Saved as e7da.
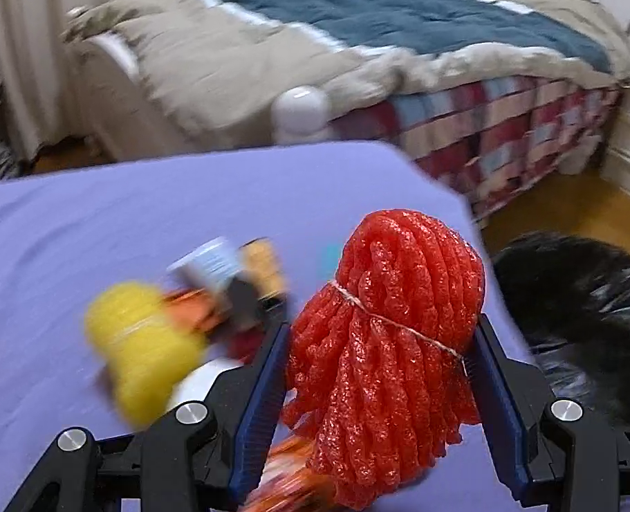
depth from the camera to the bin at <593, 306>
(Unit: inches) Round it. 16 inches.
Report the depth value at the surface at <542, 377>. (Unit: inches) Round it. 3 inches.
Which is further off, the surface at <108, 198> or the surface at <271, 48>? The surface at <271, 48>.
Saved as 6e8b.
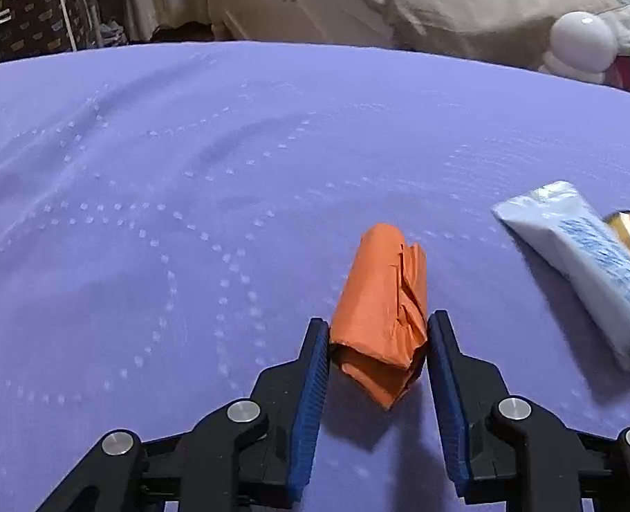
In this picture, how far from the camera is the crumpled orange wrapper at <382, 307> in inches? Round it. 5 inches.
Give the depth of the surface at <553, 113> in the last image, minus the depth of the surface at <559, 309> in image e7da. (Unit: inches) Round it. -9 inches.
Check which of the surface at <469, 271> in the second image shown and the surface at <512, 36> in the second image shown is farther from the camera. The surface at <512, 36> in the second image shown.
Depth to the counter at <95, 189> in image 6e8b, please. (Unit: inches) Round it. 7 inches.
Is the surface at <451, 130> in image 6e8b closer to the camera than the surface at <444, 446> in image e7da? No.
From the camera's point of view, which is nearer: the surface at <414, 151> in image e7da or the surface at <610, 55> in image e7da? The surface at <414, 151> in image e7da.
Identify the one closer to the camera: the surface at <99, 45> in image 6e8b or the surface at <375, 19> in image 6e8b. The surface at <375, 19> in image 6e8b.
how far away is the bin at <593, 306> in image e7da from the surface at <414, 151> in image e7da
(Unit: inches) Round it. 14 inches.
